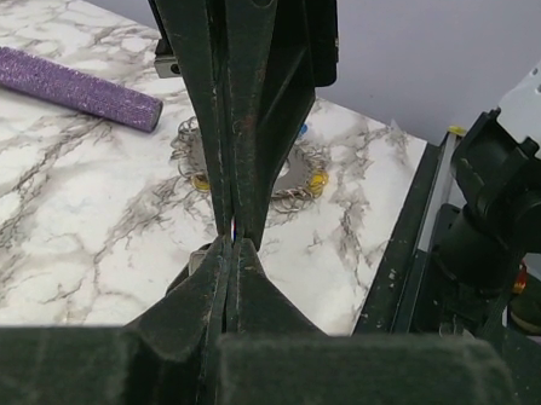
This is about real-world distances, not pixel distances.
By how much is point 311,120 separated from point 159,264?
1.065 feet

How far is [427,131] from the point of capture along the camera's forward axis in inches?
27.52

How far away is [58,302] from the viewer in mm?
323

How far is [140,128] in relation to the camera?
50.1 centimetres

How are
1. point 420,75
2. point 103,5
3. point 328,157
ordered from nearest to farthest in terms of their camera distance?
point 328,157 → point 420,75 → point 103,5

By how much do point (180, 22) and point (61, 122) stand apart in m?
0.394

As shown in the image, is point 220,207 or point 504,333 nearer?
point 220,207

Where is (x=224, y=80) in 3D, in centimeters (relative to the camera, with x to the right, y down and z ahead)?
(-1.4, -3.8, 14.7)

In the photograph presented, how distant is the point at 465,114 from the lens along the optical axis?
667 mm

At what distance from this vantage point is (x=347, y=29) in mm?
669

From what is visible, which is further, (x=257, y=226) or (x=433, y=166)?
(x=433, y=166)

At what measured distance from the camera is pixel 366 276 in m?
0.419

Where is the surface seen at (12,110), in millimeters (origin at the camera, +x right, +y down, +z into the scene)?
(-270, -96, 483)

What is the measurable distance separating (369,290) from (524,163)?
157 millimetres

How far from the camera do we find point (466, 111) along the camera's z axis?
0.664 m

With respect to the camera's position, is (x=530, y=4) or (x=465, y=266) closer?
(x=465, y=266)

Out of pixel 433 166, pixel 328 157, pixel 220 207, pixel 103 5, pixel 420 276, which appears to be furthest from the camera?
pixel 103 5

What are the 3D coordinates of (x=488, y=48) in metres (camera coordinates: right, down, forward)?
(0.281, -0.198, 0.611)

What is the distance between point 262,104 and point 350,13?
559mm

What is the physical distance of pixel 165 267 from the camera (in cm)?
37.1

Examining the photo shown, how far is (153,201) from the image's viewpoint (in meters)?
0.427

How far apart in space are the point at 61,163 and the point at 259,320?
40.6 cm

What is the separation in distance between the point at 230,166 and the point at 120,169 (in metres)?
0.328
